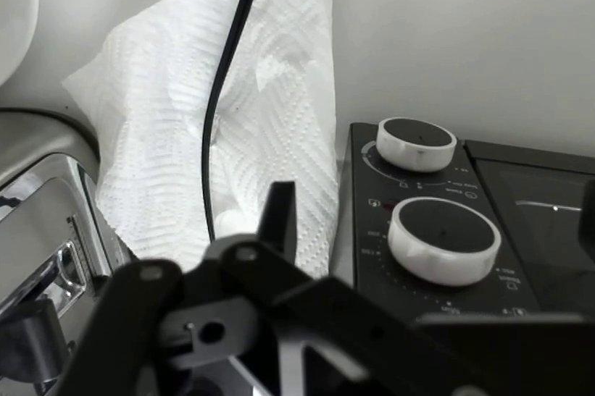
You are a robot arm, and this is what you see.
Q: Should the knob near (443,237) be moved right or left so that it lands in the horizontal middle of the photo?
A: left
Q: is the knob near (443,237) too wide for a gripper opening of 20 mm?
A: Yes.
